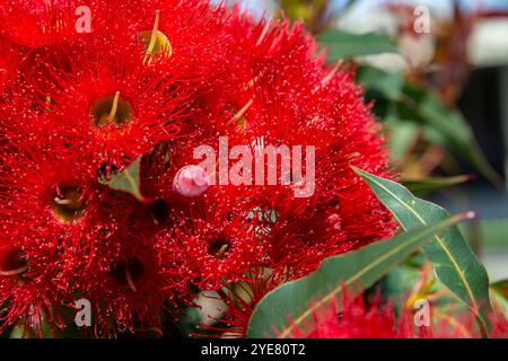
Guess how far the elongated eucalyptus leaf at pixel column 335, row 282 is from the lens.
Estimated at 340 mm.

